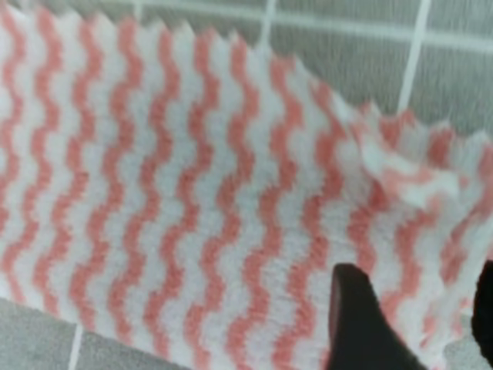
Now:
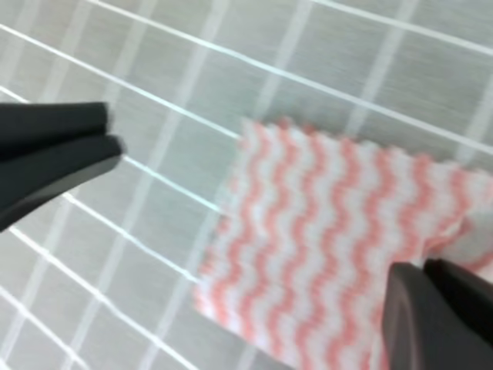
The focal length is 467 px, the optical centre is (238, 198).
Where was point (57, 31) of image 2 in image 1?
out of view
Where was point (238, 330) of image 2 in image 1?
out of view
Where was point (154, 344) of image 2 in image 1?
out of view
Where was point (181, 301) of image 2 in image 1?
out of view
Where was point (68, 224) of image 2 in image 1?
out of view
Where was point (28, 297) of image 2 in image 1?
out of view
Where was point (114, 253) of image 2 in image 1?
out of view
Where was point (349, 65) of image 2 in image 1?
out of view
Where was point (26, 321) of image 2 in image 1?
out of view
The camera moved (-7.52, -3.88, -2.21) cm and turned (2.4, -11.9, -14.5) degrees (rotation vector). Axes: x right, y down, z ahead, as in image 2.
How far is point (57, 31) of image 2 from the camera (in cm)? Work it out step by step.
Match in image 1: out of view, so can't triangulate
Depth ~ 33.0 cm
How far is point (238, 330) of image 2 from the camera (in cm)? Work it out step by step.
Match in image 1: out of view, so can't triangulate
Depth ~ 24.6 cm
